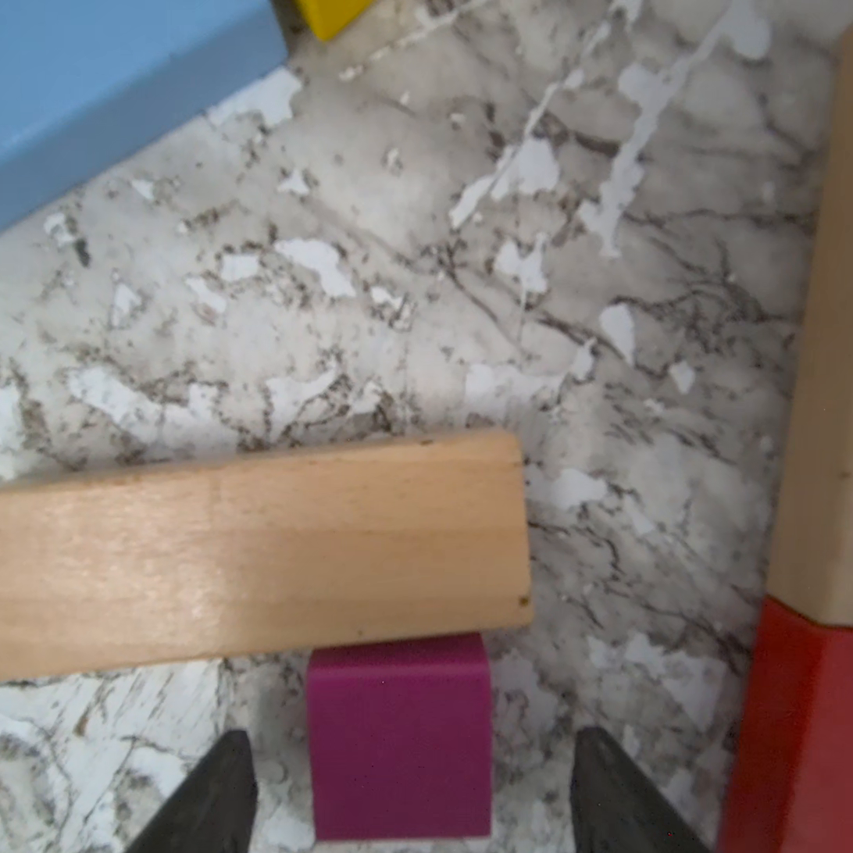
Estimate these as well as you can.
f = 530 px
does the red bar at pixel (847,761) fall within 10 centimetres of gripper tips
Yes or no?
yes
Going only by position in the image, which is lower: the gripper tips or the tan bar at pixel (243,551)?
the gripper tips
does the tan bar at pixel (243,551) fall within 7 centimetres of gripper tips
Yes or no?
yes
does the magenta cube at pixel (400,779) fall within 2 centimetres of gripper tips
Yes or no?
yes
